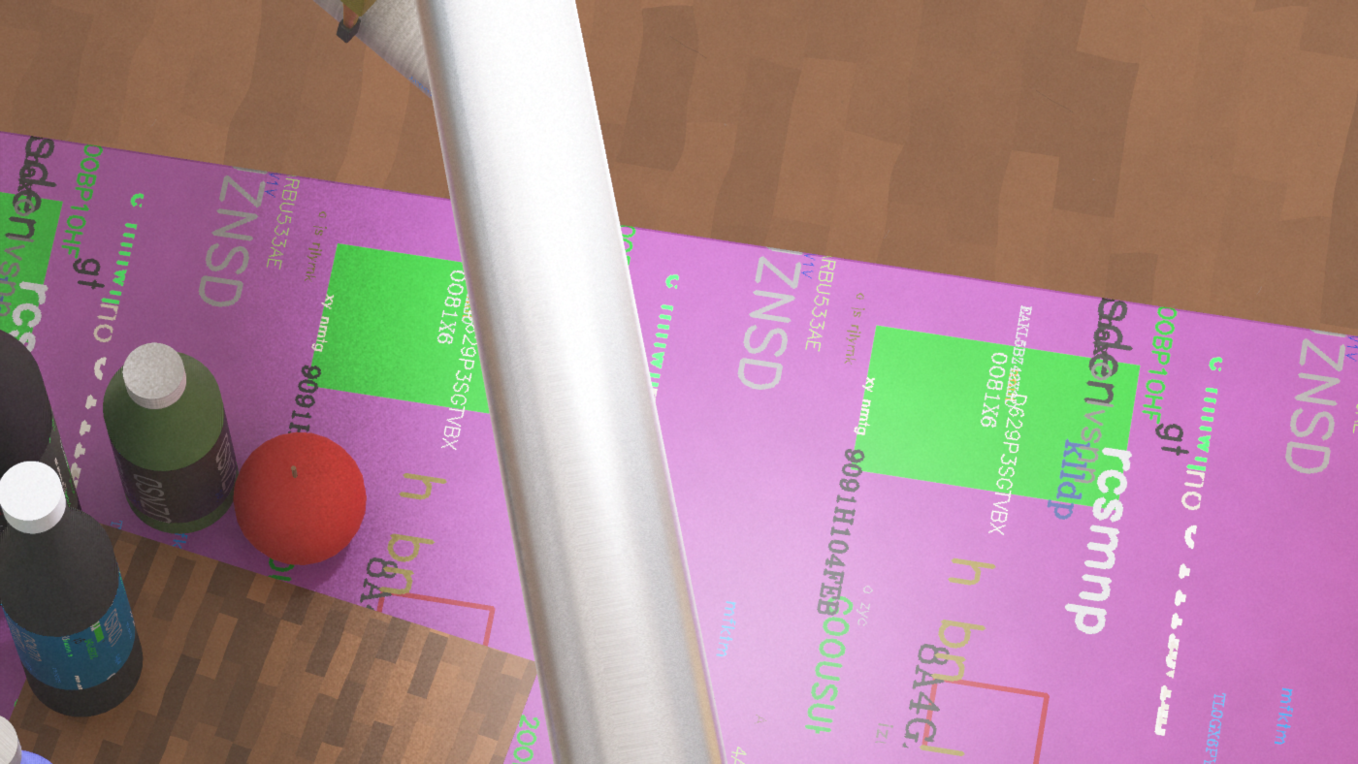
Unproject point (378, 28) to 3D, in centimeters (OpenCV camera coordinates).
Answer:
(-15.1, -17.8, 309.9)

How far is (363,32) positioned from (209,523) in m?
0.263

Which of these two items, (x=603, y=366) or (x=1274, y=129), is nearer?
(x=603, y=366)

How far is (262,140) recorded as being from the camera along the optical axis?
13.232ft

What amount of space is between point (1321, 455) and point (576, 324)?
2.000ft

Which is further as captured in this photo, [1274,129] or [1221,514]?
[1274,129]

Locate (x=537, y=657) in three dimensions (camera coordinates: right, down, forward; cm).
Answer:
(-6.0, 11.7, 260.9)

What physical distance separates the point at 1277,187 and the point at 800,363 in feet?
2.965

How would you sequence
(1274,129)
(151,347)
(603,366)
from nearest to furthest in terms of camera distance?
(603,366)
(151,347)
(1274,129)

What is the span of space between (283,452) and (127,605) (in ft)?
0.381

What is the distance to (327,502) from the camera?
10.118 feet

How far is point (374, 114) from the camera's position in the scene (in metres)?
4.038

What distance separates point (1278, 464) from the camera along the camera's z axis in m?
3.142

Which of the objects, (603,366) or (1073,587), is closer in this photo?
(603,366)

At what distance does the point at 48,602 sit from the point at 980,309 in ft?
1.729

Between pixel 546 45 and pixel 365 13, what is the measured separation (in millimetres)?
361

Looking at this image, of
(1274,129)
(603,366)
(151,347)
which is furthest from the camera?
(1274,129)

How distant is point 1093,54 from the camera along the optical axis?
13.269 ft

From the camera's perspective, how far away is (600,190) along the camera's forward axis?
2.722 meters

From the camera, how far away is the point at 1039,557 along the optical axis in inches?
123.03

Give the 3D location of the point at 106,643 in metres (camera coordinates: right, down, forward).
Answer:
(-0.282, 0.129, 3.028)

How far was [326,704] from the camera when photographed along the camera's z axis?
3102mm

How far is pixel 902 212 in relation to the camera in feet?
13.132
